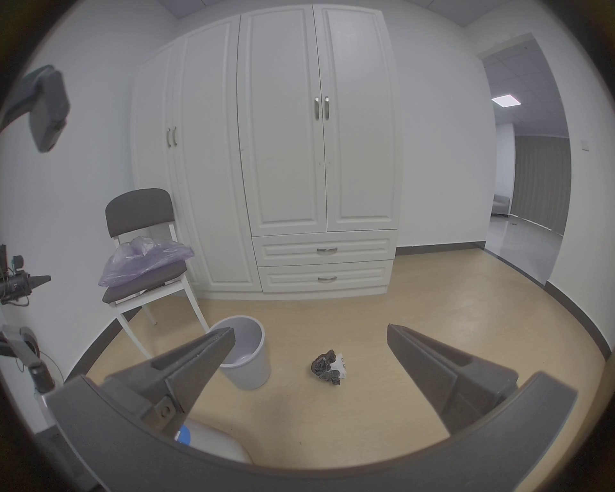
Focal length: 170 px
> Between point (276, 286) and point (205, 209), which is nearer the lens? Tell me briefly.
Point (205, 209), it seems.
> Estimate the distance that separates point (342, 390) and point (322, 342). Report lengths in centimeters. Tell me briefly.
Roughly 25.3 centimetres in a straight line.
> Checking: how far is point (205, 209) from point (277, 207) (centimeters)? Tell me briefly.
My estimate is 40.4 centimetres.
> Figure out whether point (408, 268) or point (277, 207) is nearer the camera. Tell me briefly.
Closer: point (277, 207)
> i need the depth for point (279, 165)
Report lengths in centimeters. Tell me briefly.
It's roughly 72.2 centimetres from the lens.
> What depth does the camera see point (322, 342) at (centimeters)? Tell me briefly.
72.8 centimetres.
> Depth of point (342, 390) from the viewer (centimeters)? Tell me briefly.
50.1 centimetres or so.
